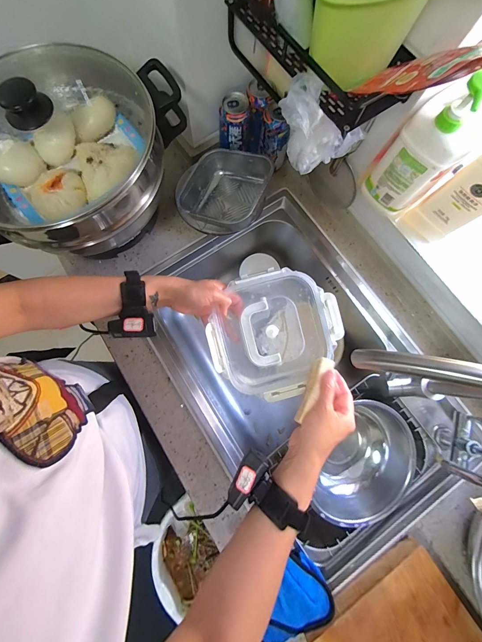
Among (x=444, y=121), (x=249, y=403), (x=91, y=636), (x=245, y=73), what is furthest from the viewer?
(x=249, y=403)

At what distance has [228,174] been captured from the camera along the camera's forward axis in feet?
2.196

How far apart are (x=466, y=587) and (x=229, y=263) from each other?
30.69 inches

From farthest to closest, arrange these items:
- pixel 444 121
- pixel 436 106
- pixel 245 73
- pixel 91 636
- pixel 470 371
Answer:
pixel 245 73
pixel 436 106
pixel 444 121
pixel 470 371
pixel 91 636

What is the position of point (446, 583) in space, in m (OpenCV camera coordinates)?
(0.329, 0.413, 0.578)

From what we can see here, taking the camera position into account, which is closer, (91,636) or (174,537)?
(91,636)

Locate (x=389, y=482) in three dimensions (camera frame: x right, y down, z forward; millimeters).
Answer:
(280, 296, 647)

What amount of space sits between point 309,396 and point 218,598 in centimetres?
25.0

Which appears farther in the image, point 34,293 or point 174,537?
point 174,537

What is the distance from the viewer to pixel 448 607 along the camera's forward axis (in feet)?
1.884

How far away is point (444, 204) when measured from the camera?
490 mm

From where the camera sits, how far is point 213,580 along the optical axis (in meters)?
0.397

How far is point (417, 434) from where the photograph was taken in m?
0.670

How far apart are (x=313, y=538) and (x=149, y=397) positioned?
404 mm

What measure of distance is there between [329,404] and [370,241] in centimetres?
39.8

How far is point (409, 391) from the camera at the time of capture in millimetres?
608

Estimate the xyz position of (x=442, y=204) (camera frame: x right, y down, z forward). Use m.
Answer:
(0.328, -0.199, 0.492)

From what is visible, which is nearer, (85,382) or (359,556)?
(85,382)

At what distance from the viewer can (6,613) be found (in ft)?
0.691

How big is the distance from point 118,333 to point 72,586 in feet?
0.927

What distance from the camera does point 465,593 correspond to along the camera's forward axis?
0.612 m

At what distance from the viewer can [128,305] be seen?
0.452m

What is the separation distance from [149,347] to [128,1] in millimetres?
764
